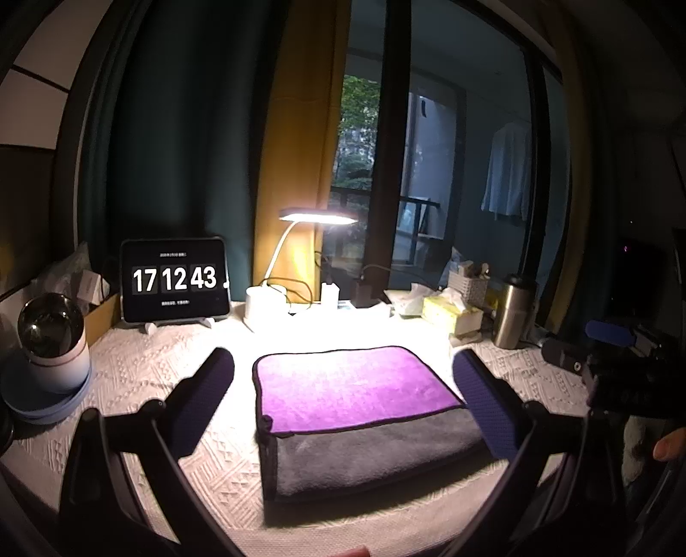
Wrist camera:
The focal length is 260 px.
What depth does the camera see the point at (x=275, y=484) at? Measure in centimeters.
approx. 18.1 cm
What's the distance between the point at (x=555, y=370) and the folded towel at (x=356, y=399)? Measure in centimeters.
approx. 44.3 cm
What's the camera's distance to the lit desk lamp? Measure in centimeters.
approx. 43.8 cm
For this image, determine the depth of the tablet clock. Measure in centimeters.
approx. 47.4 cm
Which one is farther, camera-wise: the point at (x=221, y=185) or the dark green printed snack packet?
no dark green printed snack packet visible
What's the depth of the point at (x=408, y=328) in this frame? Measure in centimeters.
approx. 60.4 cm
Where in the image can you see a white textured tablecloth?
(x=142, y=373)
